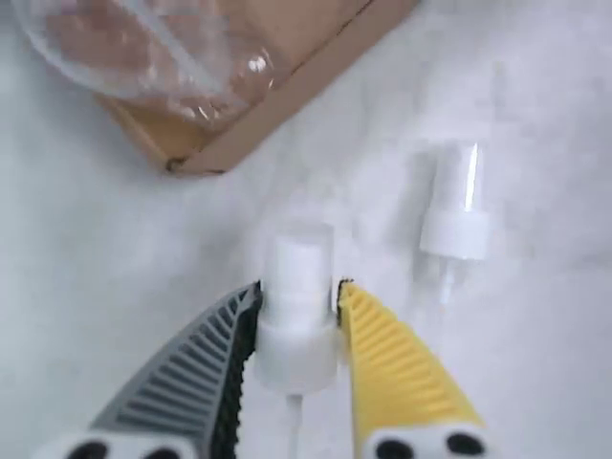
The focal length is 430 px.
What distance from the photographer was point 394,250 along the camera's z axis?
18.0 centimetres

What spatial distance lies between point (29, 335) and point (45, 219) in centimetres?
5.9

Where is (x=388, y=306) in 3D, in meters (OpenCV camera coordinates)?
(0.034, 0.032, 0.181)

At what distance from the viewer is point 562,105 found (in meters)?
0.161

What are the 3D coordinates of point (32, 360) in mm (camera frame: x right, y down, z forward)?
(-138, 65, 217)

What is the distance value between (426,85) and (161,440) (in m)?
0.151

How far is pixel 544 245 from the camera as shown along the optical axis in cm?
16.8

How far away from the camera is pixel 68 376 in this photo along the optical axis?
0.700 ft

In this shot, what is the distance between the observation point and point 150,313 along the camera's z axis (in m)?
0.204

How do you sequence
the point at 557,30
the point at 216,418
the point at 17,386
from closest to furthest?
1. the point at 216,418
2. the point at 557,30
3. the point at 17,386

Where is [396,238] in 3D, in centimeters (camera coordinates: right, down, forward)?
(3.7, 0.3, 17.9)

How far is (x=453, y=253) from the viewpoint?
17.0 centimetres

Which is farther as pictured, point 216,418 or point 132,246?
point 132,246

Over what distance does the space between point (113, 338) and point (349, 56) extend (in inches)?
6.56

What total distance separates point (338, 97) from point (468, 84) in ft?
0.165

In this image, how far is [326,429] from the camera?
18.7cm

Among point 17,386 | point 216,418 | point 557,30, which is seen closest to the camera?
point 216,418

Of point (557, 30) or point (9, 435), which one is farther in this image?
point (9, 435)

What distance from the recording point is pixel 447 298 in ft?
0.573

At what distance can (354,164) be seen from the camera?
0.179 m

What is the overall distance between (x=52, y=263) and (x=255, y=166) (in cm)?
11.5

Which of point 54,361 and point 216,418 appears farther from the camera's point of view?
point 54,361

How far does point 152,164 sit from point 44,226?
0.065 m
